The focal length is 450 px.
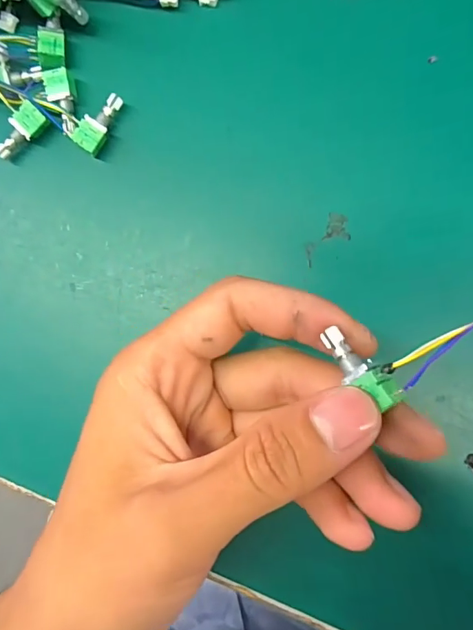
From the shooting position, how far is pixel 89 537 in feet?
0.408

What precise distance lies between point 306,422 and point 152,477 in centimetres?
4.8

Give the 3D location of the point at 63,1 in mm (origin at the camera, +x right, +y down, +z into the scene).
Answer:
(-74, -134, 192)

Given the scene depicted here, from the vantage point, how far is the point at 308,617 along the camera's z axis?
190mm

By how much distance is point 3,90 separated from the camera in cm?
20.0

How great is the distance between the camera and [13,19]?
211mm

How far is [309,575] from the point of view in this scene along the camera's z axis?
0.642 feet

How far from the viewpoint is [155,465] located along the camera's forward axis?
13.2 centimetres

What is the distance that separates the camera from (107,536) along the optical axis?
0.403 ft

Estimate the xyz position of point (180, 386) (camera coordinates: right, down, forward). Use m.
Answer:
(-0.019, 0.024, 0.146)

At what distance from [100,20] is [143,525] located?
8.67 inches

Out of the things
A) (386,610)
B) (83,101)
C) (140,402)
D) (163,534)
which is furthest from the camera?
(83,101)

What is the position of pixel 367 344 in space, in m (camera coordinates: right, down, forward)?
(0.040, 0.009, 0.138)

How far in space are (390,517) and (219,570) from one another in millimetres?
104

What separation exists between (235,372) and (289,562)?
0.102 metres

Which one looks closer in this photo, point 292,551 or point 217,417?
point 217,417

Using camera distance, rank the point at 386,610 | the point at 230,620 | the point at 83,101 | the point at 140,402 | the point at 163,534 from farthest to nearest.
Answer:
1. the point at 230,620
2. the point at 83,101
3. the point at 386,610
4. the point at 140,402
5. the point at 163,534

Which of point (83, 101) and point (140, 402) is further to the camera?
point (83, 101)

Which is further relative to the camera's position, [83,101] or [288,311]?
[83,101]

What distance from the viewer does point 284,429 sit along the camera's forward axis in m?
0.123

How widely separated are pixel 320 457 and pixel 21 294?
28.25 inches

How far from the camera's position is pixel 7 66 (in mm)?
206

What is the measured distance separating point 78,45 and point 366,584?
0.913 feet
